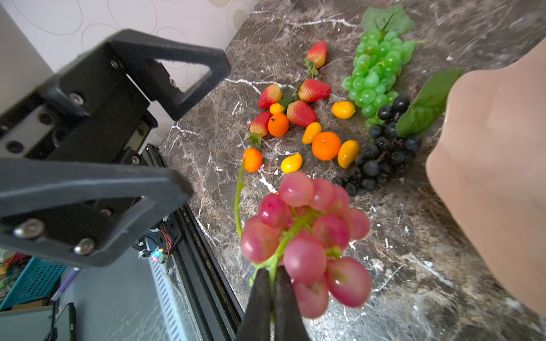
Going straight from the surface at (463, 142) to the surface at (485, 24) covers 0.194 m.
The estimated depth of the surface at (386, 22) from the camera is 0.292 m.
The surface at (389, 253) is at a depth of 0.231 m.
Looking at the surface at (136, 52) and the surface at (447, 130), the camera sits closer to the surface at (136, 52).
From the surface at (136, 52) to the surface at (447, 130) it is 0.287 m.
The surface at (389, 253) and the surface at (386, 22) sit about 0.314 m from each other.
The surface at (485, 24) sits 0.260 m from the camera.
